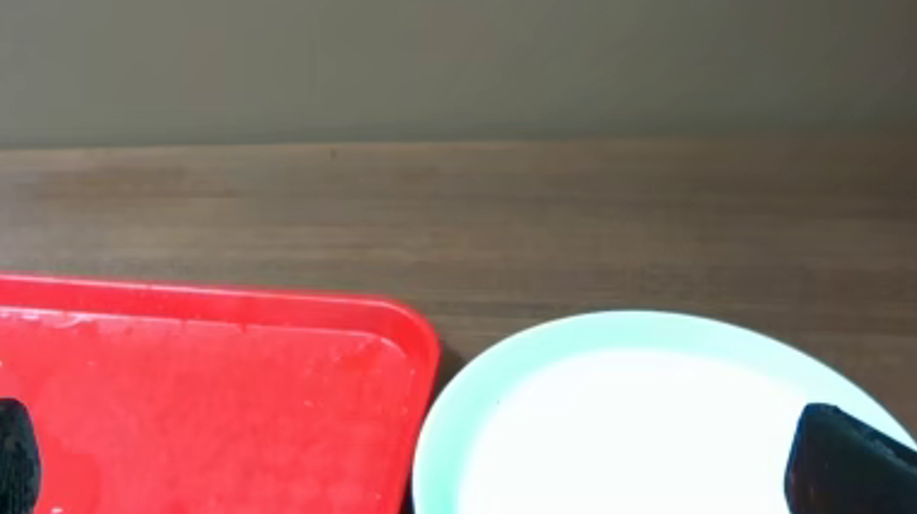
Q: How far must the end effector travel sideways and vertically to aim directly at the plate located at (662, 459)? Answer in a sentence.
A: Go 0.101 metres right and 0.176 metres down.
Q: The gripper must shift which way to line up with the tray located at (61, 396), left or right? Tell me briefly.
A: Easy: left.
Q: Suppose you drive the end effector forward by 0.09 metres. Would you still come up short of the plate located at (662, 459)? Yes or no?
A: yes
Q: Is the tray located at (61, 396) beyond where the jaws end up after a 0.4 metres advance along their pointing direction? Yes or no?
A: no
